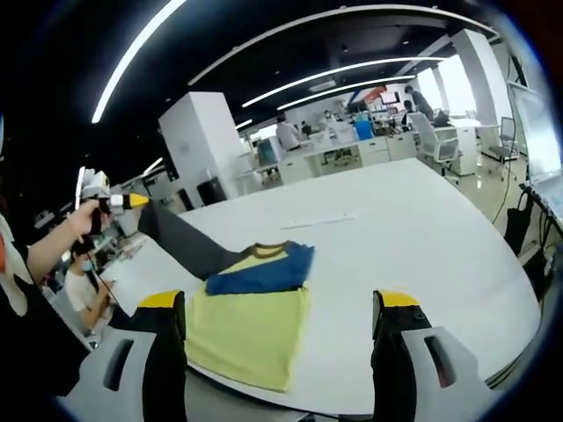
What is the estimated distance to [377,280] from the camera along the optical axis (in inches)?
13.18

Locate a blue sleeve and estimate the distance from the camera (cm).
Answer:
(259, 272), 51.3 cm

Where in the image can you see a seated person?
[79, 286]

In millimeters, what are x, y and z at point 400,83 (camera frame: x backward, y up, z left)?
(-4153, 4394, -4183)

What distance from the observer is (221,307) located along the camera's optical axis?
1.395 ft

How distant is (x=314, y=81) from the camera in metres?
4.69

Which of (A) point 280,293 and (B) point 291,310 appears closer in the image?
(B) point 291,310

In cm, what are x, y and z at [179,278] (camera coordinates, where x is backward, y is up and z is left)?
(-63.3, -26.4, 39.2)

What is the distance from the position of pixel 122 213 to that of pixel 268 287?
0.40 metres

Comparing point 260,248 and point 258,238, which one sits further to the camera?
point 258,238

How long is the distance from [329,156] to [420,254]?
4948mm

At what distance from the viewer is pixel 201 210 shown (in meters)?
1.57

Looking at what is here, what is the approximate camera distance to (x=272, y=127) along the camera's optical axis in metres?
5.13

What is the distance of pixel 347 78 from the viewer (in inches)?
186.60

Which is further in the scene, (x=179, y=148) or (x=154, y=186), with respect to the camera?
(x=154, y=186)

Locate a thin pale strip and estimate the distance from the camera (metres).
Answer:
(317, 220), 0.686 metres

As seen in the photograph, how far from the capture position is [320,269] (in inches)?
17.50

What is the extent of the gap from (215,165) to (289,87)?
3.65 m

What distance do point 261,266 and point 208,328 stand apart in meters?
0.24

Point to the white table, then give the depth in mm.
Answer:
[422,220], 426 mm

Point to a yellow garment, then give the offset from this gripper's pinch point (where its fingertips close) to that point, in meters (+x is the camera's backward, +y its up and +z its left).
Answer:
[246, 330], offset (-0.211, -0.198, 0.078)

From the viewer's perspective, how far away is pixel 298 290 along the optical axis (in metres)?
0.40
